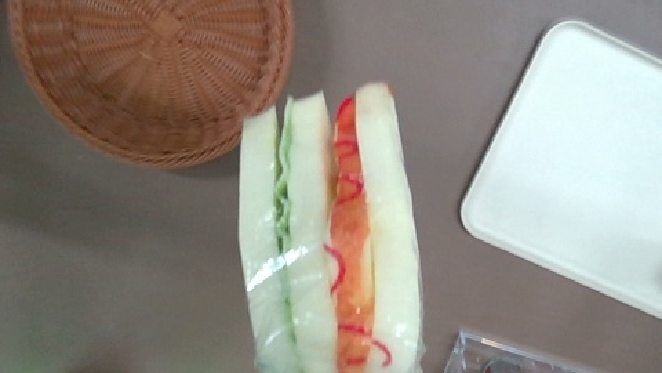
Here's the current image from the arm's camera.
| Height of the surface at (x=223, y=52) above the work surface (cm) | 1.9 |
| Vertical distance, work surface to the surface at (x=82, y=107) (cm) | 3.5 |
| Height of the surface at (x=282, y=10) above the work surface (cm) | 5.7 |
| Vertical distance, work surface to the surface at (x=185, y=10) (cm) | 2.0 |
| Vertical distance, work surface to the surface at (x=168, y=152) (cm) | 4.6 |
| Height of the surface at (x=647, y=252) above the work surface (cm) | 0.0 |
